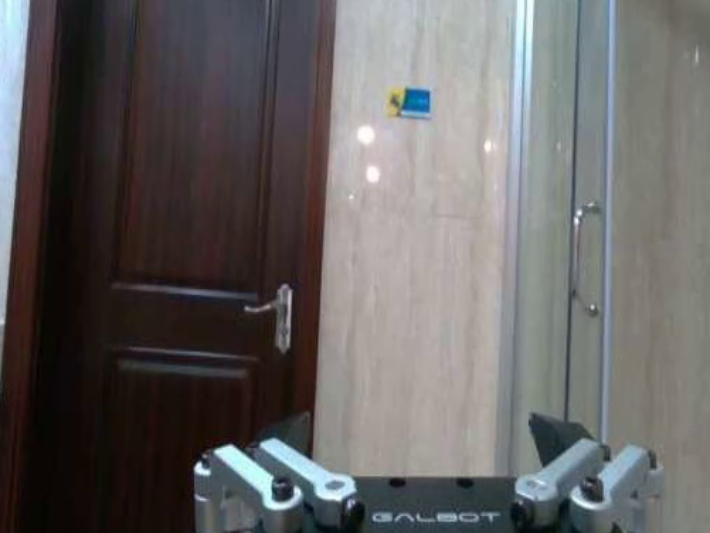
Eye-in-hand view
Camera distance of the spot at pixel x=37, y=136? About 4.2 feet
Estimate the camera's range to the spot at pixel x=16, y=512. About 4.1 feet
What's the distance from my viewpoint to the spot at pixel x=689, y=75? About 4.0 feet
Depth reading at the spot at pixel x=410, y=238? About 4.1 feet
